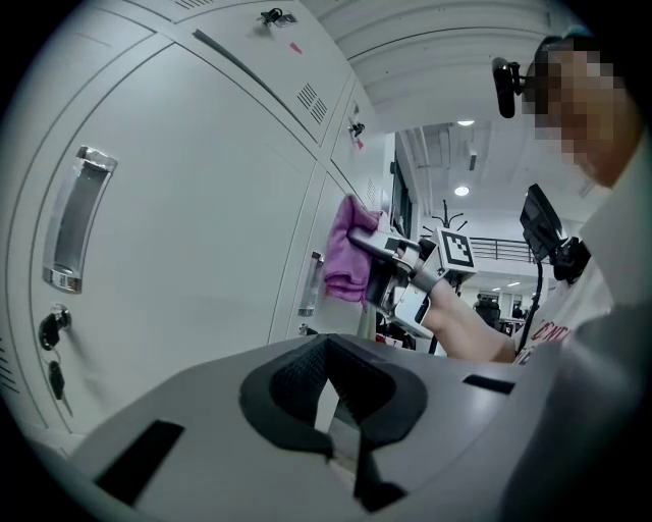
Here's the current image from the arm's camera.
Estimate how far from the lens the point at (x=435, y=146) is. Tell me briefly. The depth of the point at (x=435, y=146) is 3171mm.
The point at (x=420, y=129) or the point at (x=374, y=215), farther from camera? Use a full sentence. Between the point at (x=420, y=129) and the point at (x=374, y=215), the one lying at greater depth is the point at (x=420, y=129).
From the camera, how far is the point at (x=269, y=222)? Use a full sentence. The estimated depth of the point at (x=269, y=222) from the camera is 180mm.
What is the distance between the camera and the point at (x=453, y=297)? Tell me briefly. Measured from the camera, the point at (x=453, y=297) is 179mm away.
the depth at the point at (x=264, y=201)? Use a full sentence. Judging by eye, the point at (x=264, y=201) is 170mm from the camera.
